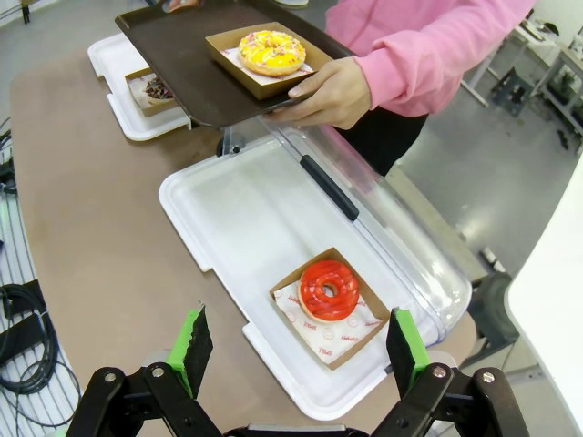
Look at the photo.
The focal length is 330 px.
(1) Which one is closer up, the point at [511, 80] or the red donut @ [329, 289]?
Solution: red donut @ [329, 289]
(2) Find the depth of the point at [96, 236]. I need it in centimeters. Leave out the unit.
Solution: 47.8
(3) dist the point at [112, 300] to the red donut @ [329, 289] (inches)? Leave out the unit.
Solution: 12.9
